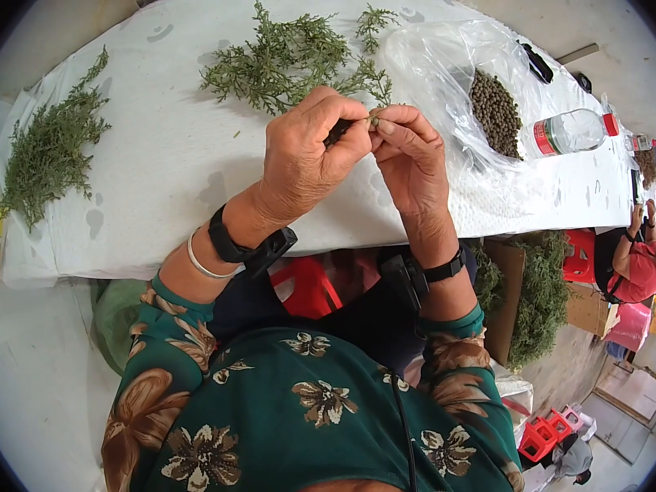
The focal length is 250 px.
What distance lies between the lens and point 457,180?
329mm

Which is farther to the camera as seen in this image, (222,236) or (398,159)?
(398,159)

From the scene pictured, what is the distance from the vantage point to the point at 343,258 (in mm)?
1046

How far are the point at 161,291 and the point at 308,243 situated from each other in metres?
0.196

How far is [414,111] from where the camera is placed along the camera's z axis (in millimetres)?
204

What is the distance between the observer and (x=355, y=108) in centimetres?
17.0

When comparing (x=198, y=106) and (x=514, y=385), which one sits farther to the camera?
(x=514, y=385)

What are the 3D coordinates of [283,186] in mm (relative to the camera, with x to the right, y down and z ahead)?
(-34, -45, 186)

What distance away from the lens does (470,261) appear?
36.5 cm

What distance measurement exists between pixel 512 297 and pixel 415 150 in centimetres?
74.4

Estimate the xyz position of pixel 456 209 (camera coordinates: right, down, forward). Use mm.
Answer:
(190, -55, 334)

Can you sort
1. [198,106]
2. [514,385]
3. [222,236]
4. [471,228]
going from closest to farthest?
[222,236]
[198,106]
[471,228]
[514,385]

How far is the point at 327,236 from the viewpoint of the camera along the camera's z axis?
0.317 metres

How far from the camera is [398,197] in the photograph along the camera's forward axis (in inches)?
9.81

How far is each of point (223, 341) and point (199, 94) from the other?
0.441m

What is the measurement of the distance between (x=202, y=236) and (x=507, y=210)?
447 mm

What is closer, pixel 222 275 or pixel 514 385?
pixel 222 275

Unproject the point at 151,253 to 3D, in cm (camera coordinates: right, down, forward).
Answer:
(-24.9, 0.9, 29.2)

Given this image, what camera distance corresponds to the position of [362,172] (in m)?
0.313

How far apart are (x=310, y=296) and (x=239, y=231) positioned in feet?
1.634

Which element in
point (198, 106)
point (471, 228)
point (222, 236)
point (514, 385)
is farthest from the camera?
point (514, 385)

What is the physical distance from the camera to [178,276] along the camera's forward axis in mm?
245

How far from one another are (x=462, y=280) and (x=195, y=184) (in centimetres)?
36.2
